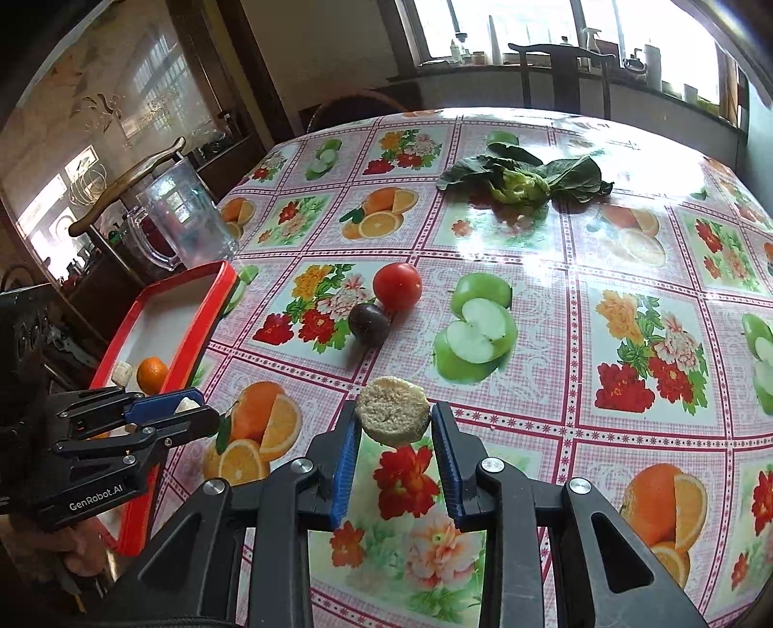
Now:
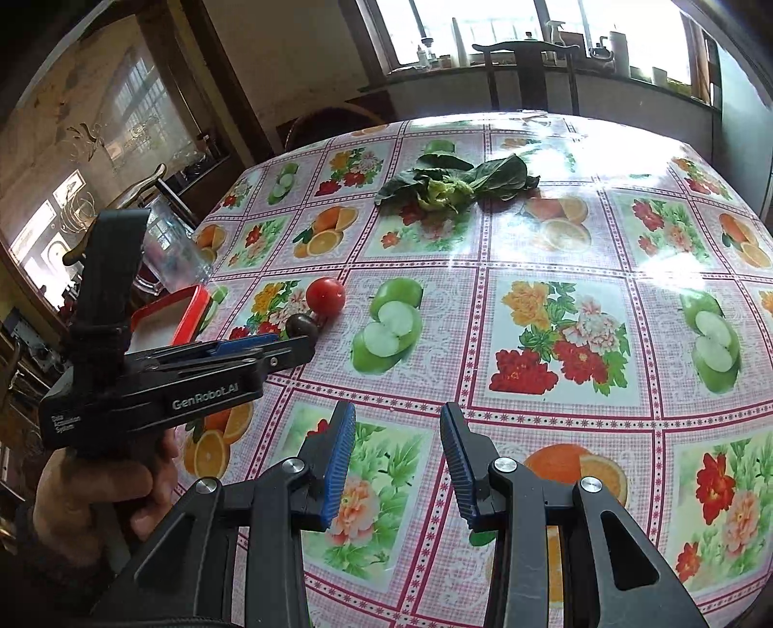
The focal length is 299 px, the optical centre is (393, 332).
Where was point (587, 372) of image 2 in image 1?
[677, 391]
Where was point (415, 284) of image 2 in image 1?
[502, 281]
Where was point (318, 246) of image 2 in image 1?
[373, 228]
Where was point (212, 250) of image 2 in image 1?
[238, 226]
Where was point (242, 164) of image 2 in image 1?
[263, 146]
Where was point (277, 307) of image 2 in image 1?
[326, 293]
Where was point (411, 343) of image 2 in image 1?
[507, 350]
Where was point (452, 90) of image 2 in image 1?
[485, 87]
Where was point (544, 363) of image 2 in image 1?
[641, 379]
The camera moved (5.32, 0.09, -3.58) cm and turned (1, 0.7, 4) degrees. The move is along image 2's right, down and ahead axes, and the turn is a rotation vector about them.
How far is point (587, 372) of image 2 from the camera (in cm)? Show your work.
Match in image 1: (677, 391)
Lens distortion: too large to triangulate
Estimated depth ≈ 15.1 cm
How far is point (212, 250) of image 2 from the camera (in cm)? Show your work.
Match in image 1: (238, 226)
Lens distortion: too large to triangulate
Estimated depth ≈ 40.6 cm
